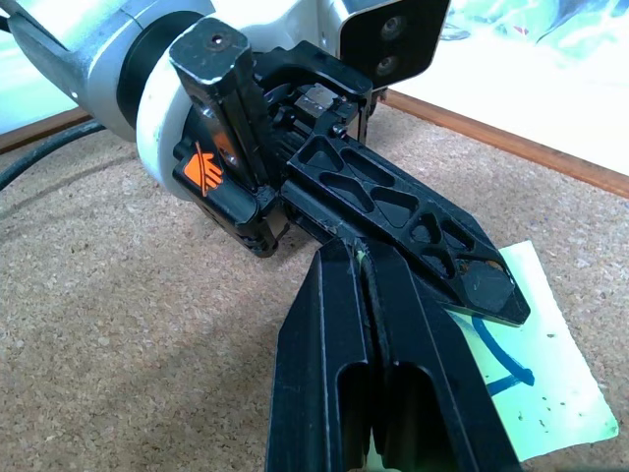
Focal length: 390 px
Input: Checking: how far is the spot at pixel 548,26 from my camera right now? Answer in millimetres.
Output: Looks like 353 millimetres.
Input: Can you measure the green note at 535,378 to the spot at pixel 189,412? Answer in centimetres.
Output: About 11.3 centimetres.
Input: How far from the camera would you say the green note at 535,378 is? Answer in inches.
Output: I'd estimate 5.0 inches.
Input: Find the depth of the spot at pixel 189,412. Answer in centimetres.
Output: 12.1 centimetres, roughly.
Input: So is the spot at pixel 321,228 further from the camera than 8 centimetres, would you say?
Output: Yes
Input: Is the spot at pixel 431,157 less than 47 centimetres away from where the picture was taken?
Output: Yes
